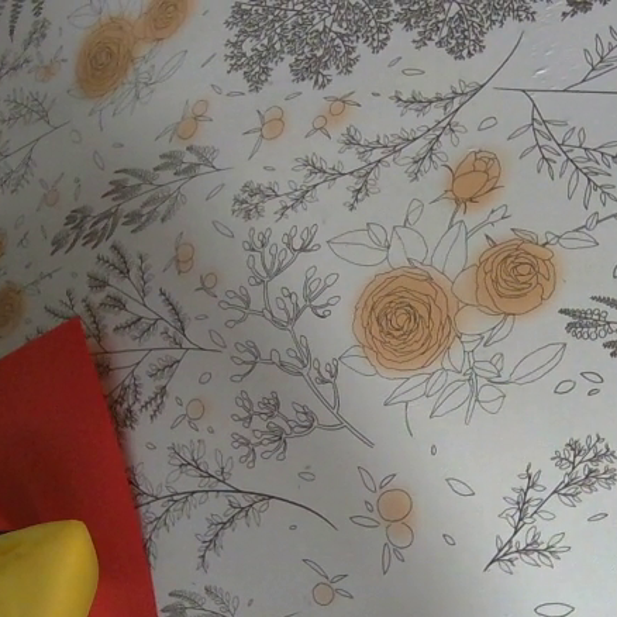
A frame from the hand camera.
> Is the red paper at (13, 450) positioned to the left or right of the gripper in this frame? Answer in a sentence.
I'm going with left.
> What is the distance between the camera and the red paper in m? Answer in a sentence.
The camera is 0.266 m from the red paper.
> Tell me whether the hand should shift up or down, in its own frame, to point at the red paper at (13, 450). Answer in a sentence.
Go down.
